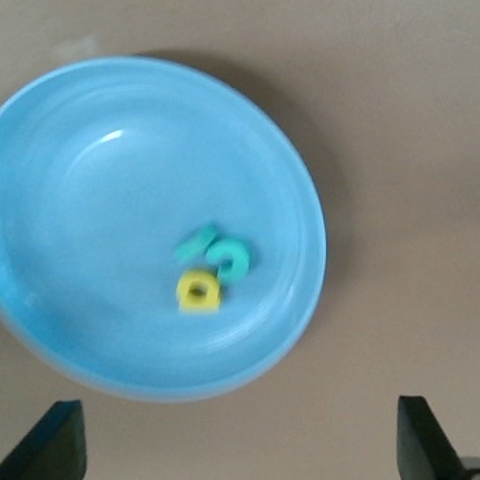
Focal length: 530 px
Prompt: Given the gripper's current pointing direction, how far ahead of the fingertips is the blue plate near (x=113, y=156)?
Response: 12.9 centimeters.

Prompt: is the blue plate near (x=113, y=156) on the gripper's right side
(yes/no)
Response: No.

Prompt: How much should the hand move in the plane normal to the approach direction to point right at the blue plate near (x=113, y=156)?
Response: Left by 7.8 centimeters and up by 8.0 centimeters.

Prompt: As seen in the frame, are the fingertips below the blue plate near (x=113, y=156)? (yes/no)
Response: Yes.

